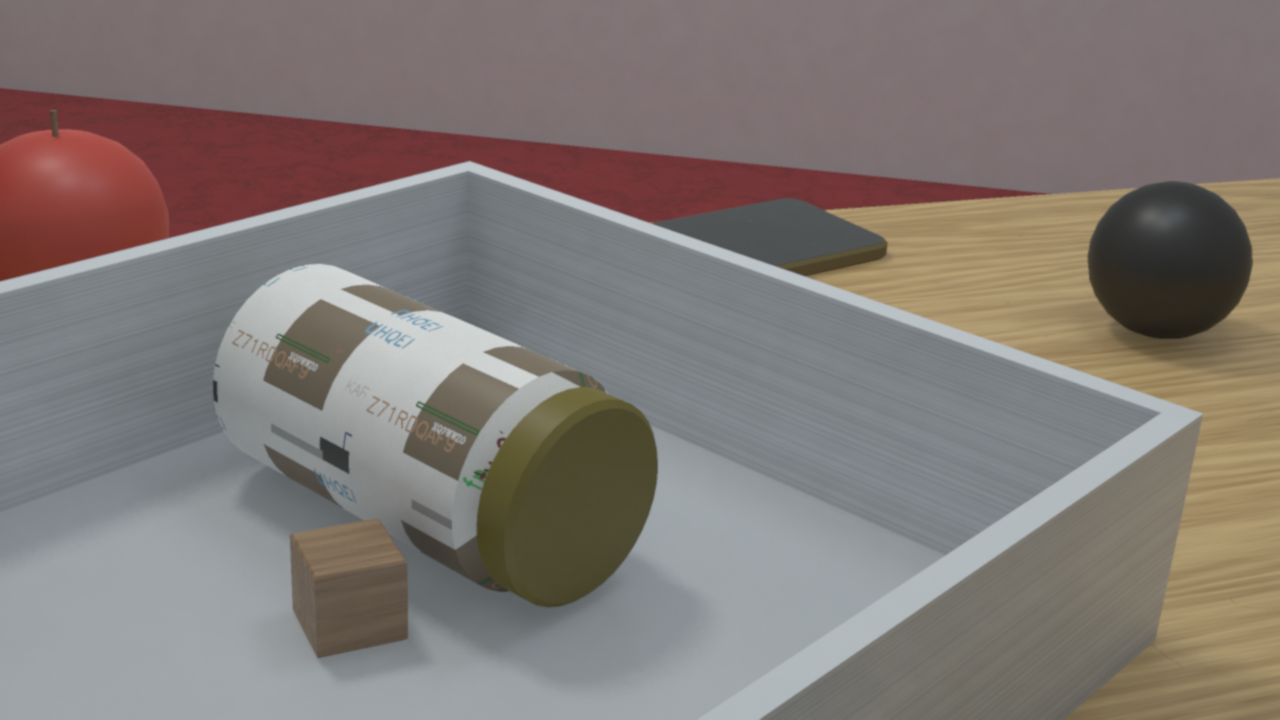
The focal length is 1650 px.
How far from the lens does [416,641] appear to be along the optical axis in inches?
18.34

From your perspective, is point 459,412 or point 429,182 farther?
point 429,182

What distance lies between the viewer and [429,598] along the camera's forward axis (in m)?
0.486

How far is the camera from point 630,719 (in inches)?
17.23

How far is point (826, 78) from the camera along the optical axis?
4004 mm

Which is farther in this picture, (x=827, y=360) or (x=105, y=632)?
(x=827, y=360)

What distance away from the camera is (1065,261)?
0.790m

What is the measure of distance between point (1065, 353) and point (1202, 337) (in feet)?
0.229

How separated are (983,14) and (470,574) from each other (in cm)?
362.0

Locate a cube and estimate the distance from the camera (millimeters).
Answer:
[349,587], 450 millimeters

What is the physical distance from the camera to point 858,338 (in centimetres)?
52.4

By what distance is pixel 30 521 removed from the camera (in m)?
0.515

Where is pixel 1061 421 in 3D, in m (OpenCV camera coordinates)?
(0.123, 0.018, 0.482)

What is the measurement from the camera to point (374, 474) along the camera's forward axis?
0.478 m

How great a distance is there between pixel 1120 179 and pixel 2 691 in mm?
3817

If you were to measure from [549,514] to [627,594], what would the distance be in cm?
5.0

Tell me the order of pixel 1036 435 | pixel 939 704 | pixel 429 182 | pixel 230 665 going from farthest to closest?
pixel 429 182 > pixel 1036 435 > pixel 230 665 > pixel 939 704

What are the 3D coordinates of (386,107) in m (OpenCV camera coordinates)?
(-0.650, -0.648, 4.233)
